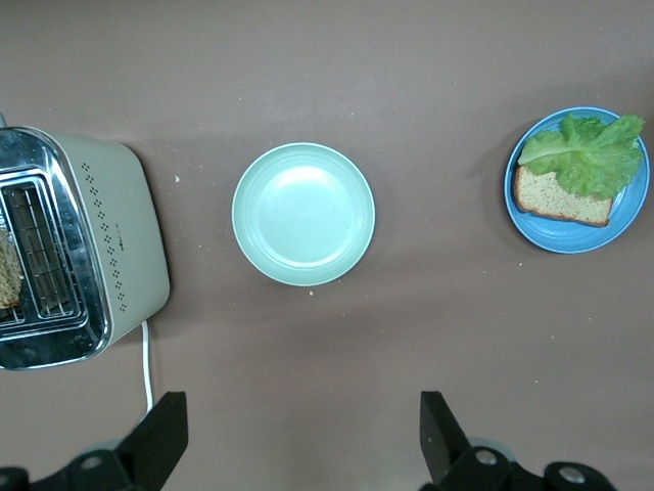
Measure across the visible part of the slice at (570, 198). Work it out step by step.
True size ≈ 14.0 cm
Opposite edges: (513, 186), (610, 207)
Apparent size = √((610 - 513)² + (207 - 186)²) = 99 px
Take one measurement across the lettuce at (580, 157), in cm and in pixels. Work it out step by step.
True size ≈ 10.2 cm
Opposite edges: (580, 194), (581, 117)
Apparent size = √((581 - 580)² + (194 - 117)²) = 77 px
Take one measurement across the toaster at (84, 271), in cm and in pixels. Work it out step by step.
True size ≈ 24.6 cm
Opposite edges: (84, 137), (84, 359)
Apparent size = 359 - 137 = 222 px
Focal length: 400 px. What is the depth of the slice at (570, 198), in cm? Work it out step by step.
Depth = focal length · true size / apparent size = 400 · 14.0 / 99 = 56.6 cm
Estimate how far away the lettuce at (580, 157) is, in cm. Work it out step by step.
Depth = focal length · true size / apparent size = 400 · 10.2 / 77 = 53.0 cm
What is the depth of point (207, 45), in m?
0.530
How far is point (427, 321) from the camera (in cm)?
59.7
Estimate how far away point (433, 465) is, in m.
0.129
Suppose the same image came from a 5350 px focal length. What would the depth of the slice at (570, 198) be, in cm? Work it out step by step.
Depth = focal length · true size / apparent size = 5350 · 14.0 / 99 = 756.6 cm
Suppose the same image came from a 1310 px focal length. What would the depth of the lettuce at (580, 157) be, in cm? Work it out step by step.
Depth = focal length · true size / apparent size = 1310 · 10.2 / 77 = 173.5 cm
